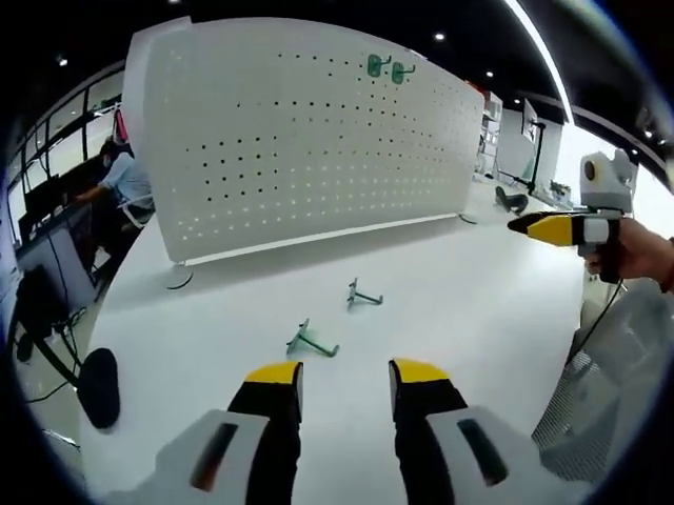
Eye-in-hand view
measured depth of the spot at (502,233) (cm) = 51.2
depth of the spot at (263,330) (cm) = 21.9
distance between the spot at (263,330) and the spot at (502,233) (cm) = 63.4
the spot at (345,106) depth (cm) = 28.8
lens-to-spot at (169,343) distance (cm) = 17.9
the spot at (334,214) z-depth (cm) = 38.6
distance camera to the spot at (269,93) (cm) = 22.9
